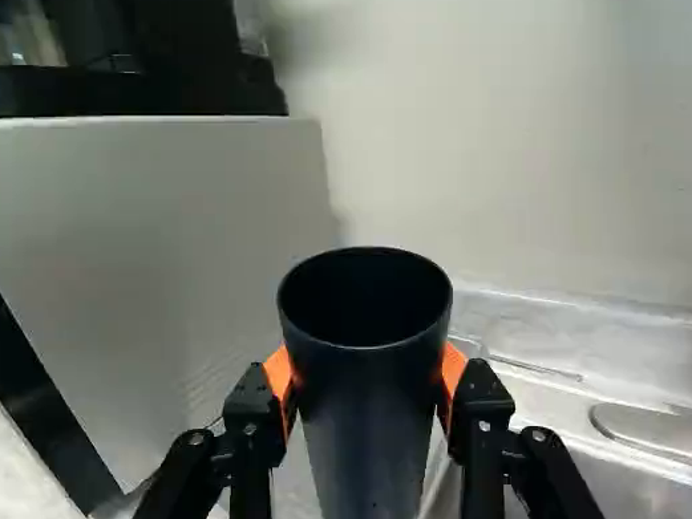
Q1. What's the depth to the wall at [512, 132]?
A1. 372 mm

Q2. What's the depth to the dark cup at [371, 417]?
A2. 108 mm

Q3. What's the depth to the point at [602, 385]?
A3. 347 mm

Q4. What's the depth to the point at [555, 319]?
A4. 380 mm

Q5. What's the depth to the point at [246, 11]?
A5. 391 mm

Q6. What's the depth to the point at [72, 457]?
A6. 231 mm

